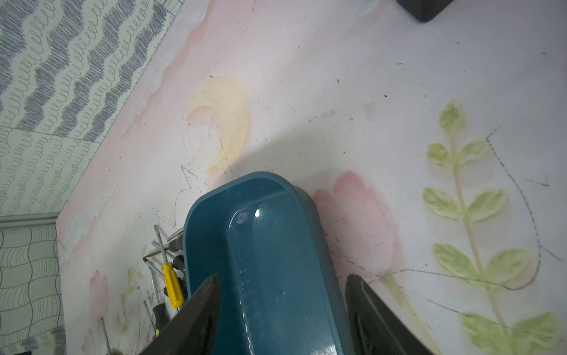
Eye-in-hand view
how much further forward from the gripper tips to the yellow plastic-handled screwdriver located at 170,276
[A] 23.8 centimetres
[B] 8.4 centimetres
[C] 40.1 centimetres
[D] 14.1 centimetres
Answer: [D] 14.1 centimetres
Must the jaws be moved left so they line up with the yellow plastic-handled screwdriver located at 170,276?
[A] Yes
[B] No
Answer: [A] Yes
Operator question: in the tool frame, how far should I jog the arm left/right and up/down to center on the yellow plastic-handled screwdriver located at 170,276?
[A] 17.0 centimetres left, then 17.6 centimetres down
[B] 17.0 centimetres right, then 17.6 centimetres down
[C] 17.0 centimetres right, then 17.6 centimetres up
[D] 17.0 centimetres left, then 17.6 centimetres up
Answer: [A] 17.0 centimetres left, then 17.6 centimetres down
